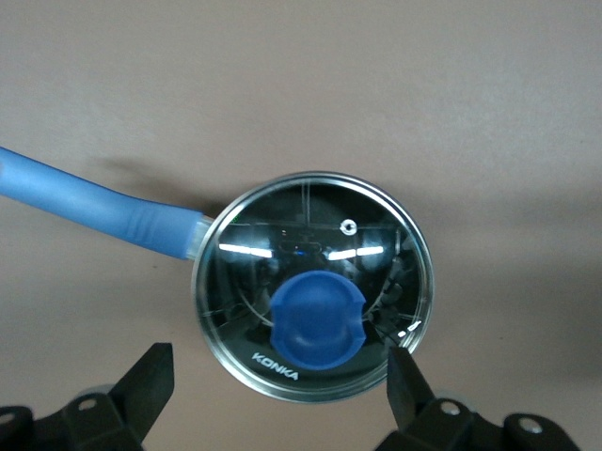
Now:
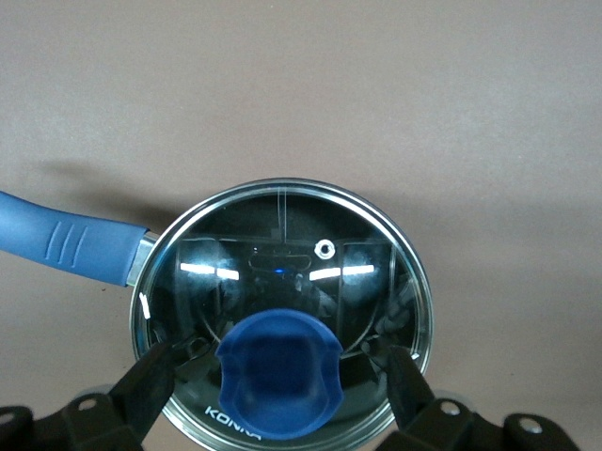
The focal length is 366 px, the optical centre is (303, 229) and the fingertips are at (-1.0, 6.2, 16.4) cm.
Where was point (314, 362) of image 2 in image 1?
[343, 311]
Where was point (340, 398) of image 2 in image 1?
[363, 338]
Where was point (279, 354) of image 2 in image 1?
[317, 306]
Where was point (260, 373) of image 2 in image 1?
[302, 320]
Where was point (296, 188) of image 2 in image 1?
[325, 179]
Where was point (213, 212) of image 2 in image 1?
[258, 199]
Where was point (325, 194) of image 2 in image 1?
[348, 185]
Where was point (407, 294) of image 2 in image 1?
[413, 264]
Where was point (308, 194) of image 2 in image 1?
[334, 185]
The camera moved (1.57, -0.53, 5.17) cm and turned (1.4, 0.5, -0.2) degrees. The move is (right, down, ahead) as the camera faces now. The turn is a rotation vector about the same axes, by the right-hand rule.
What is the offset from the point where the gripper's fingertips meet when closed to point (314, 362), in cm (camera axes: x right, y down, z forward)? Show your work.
Match in image 1: (343, 311)
Lens distortion: small
With the camera's turn undone = (343, 311) rotated by (-1.4, -0.5, 0.2) degrees = (340, 321)
Shift in y = 321 - 362 = -41 px
Pixels from centre = 321 - 229 = 92 px
Depth = (focal length * move down - pixels from centre * move ahead) / shift = (366 * (-0.53) - 92 * 5.17) / (-41) = (-193.98 - 475.64) / (-41) = -669.62 / (-41) = 16.3 cm
Right of the camera = (x - centre x) * depth / focal length = (314 - 303) * 16.3 / 366 = 0.5 cm
Down from the camera = (y - centre y) * depth / focal length = (362 - 229) * 16.3 / 366 = 5.9 cm
From the fingertips = (right, down, depth) - fingertips = (0.5, 5.9, 16.3) - (-1.0, 6.2, 16.4) = (1.5, -0.3, -0.1) cm
Is that point where the fingertips would close? yes
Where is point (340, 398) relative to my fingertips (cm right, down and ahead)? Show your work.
Match in image 1: (363, 338)
Lens distortion: small
With the camera's turn undone = (363, 338) rotated by (-1.4, -0.5, 0.2) degrees = (360, 348)
Shift in y = 348 - 398 = -50 px
Pixels from centre = 348 - 229 = 119 px
Depth = (focal length * move down - pixels from centre * move ahead) / shift = (366 * (-0.53) - 119 * 5.17) / (-50) = (-193.98 - 615.23) / (-50) = -809.21 / (-50) = 16.2 cm
Right of the camera = (x - centre x) * depth / focal length = (340 - 303) * 16.2 / 366 = 1.6 cm
Down from the camera = (y - centre y) * depth / focal length = (398 - 229) * 16.2 / 366 = 7.5 cm
From the fingertips = (right, down, depth) - fingertips = (1.6, 7.5, 16.2) - (-1.0, 6.2, 16.4) = (2.6, 1.3, -0.2) cm
Is that point where the fingertips would close? maybe
